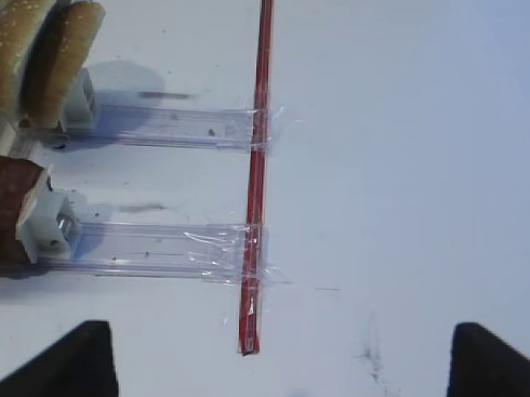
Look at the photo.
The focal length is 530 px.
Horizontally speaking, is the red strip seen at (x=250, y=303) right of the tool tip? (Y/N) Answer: N
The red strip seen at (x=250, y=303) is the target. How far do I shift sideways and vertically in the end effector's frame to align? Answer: left 0.7 in, down 3.6 in
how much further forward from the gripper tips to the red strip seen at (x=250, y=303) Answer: 7.0 in
